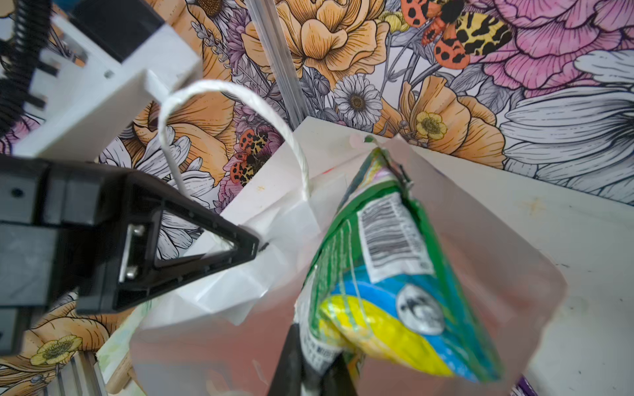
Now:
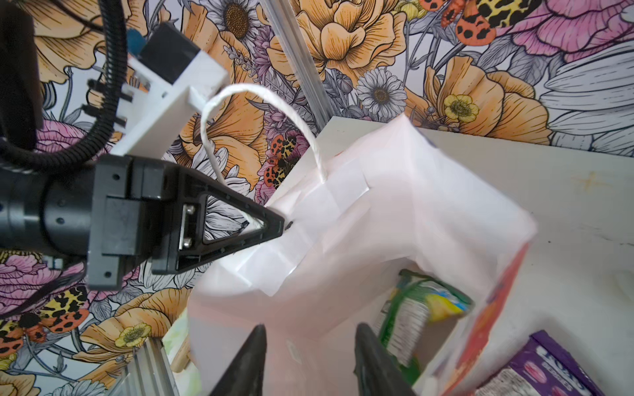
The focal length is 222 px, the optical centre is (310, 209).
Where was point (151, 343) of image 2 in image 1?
[81, 358]
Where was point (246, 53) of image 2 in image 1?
[218, 35]
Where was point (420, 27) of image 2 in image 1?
[401, 41]
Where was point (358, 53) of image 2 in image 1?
[339, 56]
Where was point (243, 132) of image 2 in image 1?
[209, 122]
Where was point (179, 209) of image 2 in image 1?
[121, 230]
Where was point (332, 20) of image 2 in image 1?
[314, 16]
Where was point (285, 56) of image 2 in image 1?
[261, 46]
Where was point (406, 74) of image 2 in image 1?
[384, 85]
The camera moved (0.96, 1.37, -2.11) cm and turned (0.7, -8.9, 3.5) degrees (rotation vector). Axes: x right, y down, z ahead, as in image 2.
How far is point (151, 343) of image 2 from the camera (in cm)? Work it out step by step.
In image 1: (81, 358)
Lens distortion: small, but non-square pixels can throw off triangulation
Depth by eye ≈ 53.4 cm
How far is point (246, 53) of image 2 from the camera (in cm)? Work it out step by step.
In image 1: (218, 35)
Lens distortion: small, but non-square pixels can throw off triangulation
Depth by eye ≈ 48.2 cm
